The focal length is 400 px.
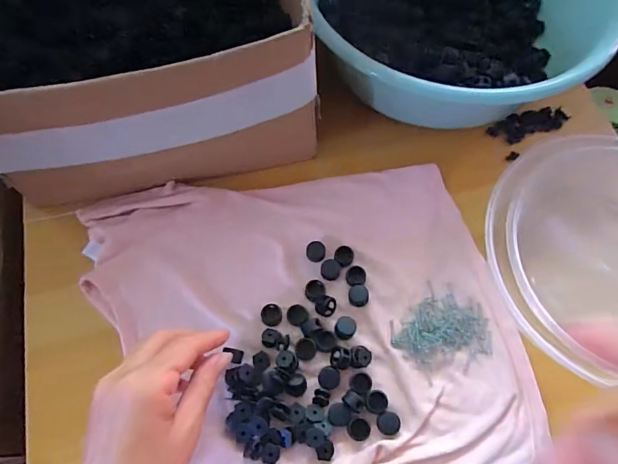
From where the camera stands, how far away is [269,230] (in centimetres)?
36.7

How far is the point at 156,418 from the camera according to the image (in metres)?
0.221

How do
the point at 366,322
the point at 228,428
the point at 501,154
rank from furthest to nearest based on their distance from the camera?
the point at 501,154 > the point at 366,322 > the point at 228,428

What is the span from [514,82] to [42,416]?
46.6 cm

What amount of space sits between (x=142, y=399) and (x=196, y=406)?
0.127 ft

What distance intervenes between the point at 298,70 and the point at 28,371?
317 mm

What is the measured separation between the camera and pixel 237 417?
0.299 metres

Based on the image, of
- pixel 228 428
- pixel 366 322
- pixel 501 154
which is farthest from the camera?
pixel 501 154

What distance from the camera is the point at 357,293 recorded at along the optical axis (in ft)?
1.109

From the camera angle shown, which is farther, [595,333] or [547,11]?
[547,11]

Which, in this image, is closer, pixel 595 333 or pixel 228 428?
pixel 228 428

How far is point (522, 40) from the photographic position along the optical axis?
1.406ft

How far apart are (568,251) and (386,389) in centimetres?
21.7

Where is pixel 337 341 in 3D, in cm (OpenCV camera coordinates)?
(2.3, 9.0, 32.7)

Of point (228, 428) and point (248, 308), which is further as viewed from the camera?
point (248, 308)

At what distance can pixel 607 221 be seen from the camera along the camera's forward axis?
37.2 cm

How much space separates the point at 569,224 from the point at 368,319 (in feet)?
0.700

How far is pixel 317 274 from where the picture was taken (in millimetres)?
350

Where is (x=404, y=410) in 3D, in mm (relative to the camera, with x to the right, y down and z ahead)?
(74, 138, 304)

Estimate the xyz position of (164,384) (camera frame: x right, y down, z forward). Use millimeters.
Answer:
(-83, 88, 230)

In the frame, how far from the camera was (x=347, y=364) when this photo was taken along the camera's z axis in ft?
1.016

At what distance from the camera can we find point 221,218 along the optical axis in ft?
1.209

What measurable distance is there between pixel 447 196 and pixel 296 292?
0.560 feet
